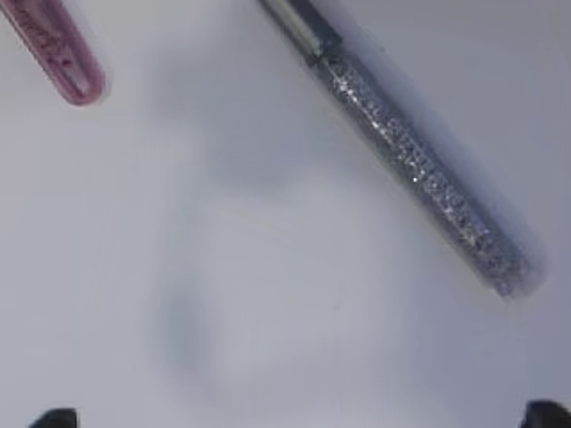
pixel of the silver glue stick = (398,134)
estimated depth of point (75,59) = 29 centimeters.
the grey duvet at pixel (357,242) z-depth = Not in the image.
